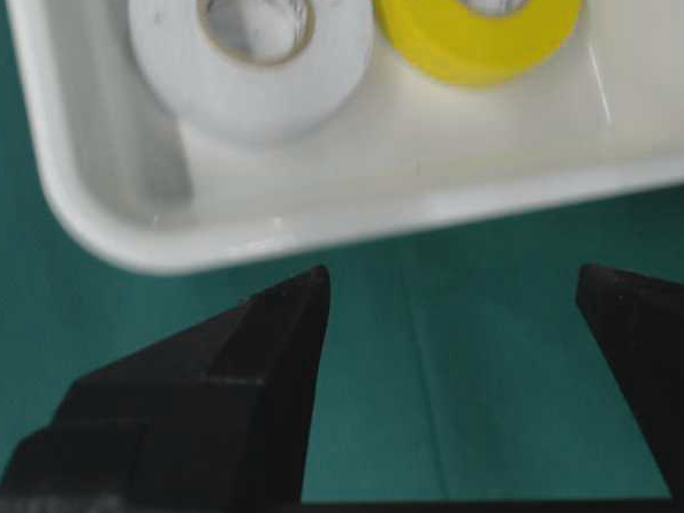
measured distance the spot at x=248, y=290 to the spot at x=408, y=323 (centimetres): 5.6
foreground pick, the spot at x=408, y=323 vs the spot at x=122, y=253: spot at x=122, y=253
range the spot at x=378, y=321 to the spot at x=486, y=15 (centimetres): 11.1
